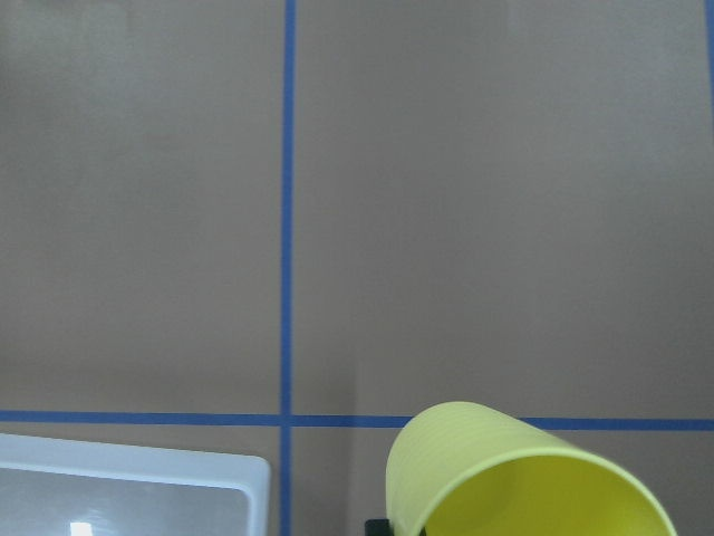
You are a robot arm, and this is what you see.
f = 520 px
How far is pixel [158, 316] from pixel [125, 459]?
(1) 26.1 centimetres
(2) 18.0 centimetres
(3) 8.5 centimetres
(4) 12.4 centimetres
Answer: 4
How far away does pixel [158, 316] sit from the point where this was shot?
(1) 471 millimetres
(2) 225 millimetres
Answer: 1
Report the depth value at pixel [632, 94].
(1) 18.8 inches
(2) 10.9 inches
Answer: 1
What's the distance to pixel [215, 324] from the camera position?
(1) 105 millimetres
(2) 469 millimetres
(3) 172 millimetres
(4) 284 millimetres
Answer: 2
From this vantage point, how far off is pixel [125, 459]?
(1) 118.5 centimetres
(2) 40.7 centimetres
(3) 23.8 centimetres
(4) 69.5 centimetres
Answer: 2
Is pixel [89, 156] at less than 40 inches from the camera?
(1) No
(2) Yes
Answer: 2
